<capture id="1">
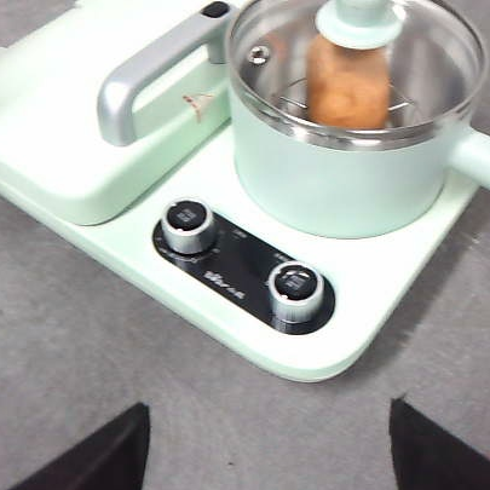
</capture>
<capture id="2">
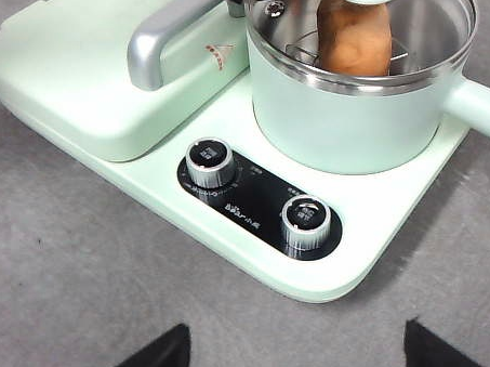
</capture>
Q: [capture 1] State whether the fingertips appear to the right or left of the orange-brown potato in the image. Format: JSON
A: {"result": "left"}
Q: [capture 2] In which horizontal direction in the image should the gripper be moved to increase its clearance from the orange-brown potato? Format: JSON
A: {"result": "left"}
